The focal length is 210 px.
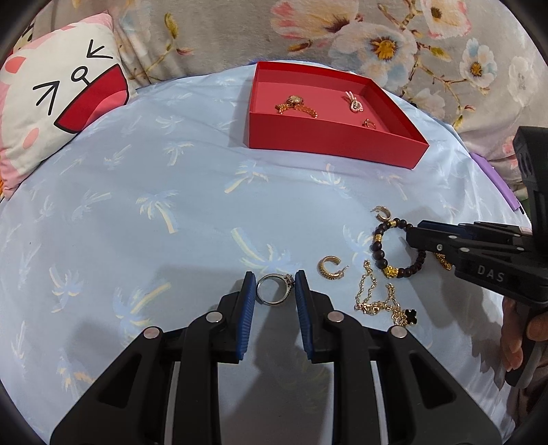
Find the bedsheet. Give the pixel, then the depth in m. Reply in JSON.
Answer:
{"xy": [171, 205], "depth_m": 0.163}

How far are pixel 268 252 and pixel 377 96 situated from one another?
386mm

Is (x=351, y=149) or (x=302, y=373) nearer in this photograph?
(x=302, y=373)

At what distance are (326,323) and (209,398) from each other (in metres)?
0.050

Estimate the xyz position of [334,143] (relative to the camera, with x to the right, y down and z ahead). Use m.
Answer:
(0.070, -0.091, 0.227)

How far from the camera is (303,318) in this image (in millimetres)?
83

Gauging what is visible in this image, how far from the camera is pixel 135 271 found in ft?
0.394

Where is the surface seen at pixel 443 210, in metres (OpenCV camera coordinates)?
(0.220, -0.016, 0.210)

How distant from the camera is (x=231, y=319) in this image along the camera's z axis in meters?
0.075

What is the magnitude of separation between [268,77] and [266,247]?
14.58 inches

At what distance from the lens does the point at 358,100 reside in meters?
0.360

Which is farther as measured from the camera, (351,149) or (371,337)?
(351,149)

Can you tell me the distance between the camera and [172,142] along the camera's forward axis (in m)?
0.229

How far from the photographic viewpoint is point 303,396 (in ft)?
0.279

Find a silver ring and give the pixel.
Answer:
(274, 290)

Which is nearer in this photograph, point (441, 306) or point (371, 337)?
point (371, 337)

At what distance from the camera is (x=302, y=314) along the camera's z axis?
8.5 centimetres

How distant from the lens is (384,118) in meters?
0.314

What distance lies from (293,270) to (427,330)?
11.7cm
